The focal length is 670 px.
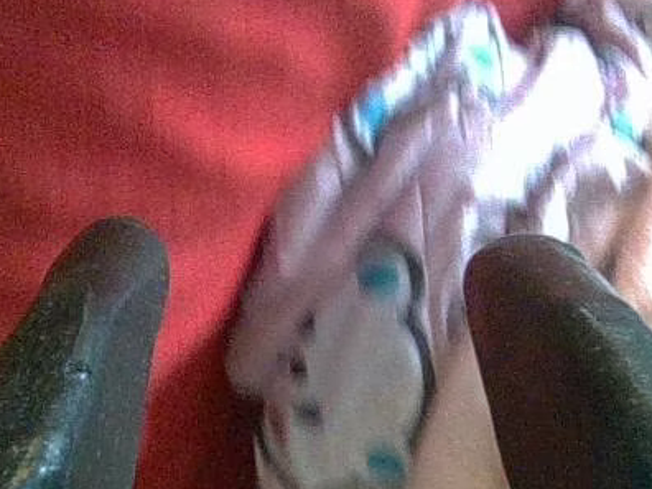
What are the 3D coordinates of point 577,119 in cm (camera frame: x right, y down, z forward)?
(17.3, -8.7, 47.3)

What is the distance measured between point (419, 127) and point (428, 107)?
1.5 centimetres

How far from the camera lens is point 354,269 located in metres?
0.409

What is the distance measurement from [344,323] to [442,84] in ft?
0.537

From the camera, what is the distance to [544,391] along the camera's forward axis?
79 mm

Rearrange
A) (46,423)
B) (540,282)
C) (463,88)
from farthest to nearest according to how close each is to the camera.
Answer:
1. (463,88)
2. (540,282)
3. (46,423)

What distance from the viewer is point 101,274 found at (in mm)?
80

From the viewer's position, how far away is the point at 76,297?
7.4 cm

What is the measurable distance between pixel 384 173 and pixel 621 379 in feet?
1.143

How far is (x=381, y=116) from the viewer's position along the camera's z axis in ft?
1.353

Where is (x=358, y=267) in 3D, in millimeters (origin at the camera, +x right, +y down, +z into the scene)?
(19, 14, 409)

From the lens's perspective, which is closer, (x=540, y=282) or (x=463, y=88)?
(x=540, y=282)

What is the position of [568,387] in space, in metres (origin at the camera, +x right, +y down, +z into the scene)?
(0.026, 0.015, 0.074)

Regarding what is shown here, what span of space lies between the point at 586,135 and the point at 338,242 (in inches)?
7.71

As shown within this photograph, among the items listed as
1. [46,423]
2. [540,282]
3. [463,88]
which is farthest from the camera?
[463,88]

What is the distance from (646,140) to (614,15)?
31.0cm

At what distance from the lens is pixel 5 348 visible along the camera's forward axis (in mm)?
66

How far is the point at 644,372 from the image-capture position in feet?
0.221

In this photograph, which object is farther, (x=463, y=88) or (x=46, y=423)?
(x=463, y=88)

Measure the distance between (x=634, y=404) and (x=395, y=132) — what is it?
360 mm

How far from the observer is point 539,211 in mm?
434

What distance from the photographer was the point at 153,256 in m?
0.095
